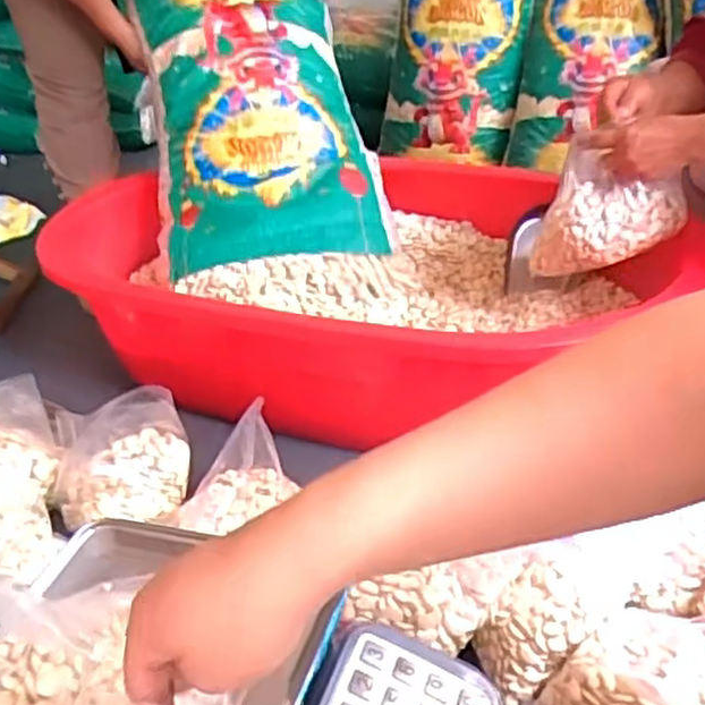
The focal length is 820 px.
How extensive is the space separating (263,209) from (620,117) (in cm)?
54.6

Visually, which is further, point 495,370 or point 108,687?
point 495,370

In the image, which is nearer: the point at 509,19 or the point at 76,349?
the point at 76,349

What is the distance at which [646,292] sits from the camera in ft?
4.086

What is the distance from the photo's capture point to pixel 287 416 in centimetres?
112.9

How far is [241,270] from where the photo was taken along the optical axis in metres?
1.230

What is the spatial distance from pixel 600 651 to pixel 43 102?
133.8 cm

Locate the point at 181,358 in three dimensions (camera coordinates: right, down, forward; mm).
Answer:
(-236, 9, 1140)

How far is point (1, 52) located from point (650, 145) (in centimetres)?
223.0

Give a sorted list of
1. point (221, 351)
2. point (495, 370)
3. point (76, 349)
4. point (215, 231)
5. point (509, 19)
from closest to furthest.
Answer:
1. point (495, 370)
2. point (221, 351)
3. point (215, 231)
4. point (76, 349)
5. point (509, 19)

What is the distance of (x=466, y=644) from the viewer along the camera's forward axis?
805 millimetres

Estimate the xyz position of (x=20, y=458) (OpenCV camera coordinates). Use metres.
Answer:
(-0.401, 0.128, 0.991)

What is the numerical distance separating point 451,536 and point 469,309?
0.909 m

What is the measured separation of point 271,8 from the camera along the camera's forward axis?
4.730 feet

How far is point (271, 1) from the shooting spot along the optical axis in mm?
1452

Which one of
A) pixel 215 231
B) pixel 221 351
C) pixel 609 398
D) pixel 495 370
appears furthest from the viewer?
pixel 215 231

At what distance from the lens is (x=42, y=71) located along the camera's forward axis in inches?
59.75

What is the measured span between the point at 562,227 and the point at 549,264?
0.089 meters

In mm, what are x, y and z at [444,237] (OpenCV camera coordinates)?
(154, -192, 1384)

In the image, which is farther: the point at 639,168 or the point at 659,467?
the point at 639,168

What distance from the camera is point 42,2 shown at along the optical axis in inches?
56.15

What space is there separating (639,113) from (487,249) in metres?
0.396

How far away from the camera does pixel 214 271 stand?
124.3 centimetres
